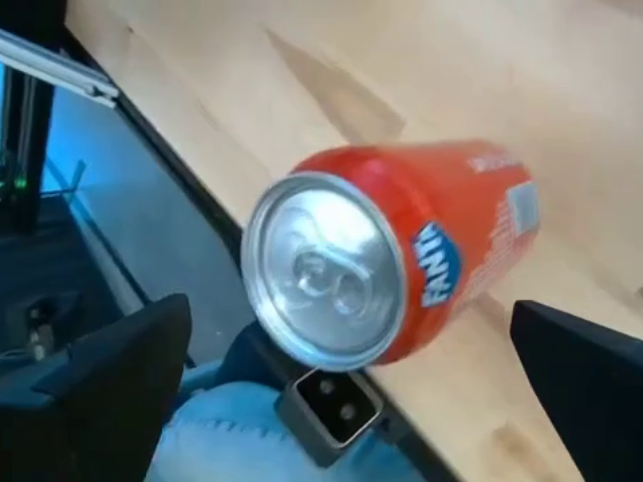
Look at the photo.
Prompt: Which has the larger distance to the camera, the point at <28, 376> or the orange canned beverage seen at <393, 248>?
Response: The orange canned beverage seen at <393, 248> is further away.

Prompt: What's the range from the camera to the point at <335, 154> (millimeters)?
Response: The camera is 120 millimeters from the point at <335, 154>.

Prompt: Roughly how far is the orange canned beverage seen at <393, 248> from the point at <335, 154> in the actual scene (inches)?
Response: I get 1.3 inches.

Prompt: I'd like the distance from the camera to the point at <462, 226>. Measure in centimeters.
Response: 11.8 centimeters, roughly.

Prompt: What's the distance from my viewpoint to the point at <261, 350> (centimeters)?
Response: Approximately 27.2 centimeters.

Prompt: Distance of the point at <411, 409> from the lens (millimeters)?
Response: I'd say 256 millimeters.

